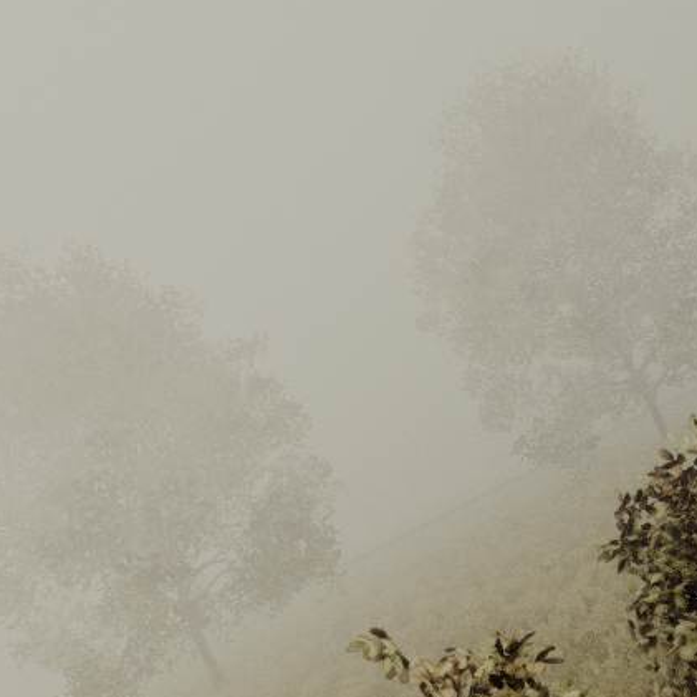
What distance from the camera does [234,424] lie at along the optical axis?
879 inches

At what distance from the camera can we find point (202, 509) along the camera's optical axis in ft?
57.5

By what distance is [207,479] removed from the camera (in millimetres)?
22338

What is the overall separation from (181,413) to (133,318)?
441 cm

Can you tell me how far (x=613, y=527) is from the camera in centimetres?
1440

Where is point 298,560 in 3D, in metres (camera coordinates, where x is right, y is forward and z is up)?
(-1.74, 18.07, -7.49)

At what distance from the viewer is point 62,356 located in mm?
17398

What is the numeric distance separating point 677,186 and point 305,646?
24.4 metres

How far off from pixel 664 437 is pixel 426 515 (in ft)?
100

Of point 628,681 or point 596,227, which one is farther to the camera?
point 596,227

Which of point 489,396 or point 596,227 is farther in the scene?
point 489,396

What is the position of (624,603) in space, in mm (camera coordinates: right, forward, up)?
(5083, 9246, -4709)

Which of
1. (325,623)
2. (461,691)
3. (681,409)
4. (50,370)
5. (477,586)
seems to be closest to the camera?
(461,691)

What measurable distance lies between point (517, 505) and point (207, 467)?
52.1 ft

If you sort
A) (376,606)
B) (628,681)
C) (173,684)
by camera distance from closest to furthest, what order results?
(628,681) → (376,606) → (173,684)

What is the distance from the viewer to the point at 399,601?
17040 millimetres

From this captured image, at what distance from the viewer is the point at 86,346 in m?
17.2

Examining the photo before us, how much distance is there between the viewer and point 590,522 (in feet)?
48.6

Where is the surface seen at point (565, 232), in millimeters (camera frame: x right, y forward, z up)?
(8824, 21746, 4606)

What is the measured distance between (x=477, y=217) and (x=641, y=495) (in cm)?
2280

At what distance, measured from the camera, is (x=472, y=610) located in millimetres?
13254

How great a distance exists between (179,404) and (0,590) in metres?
8.95

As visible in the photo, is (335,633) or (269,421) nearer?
(335,633)
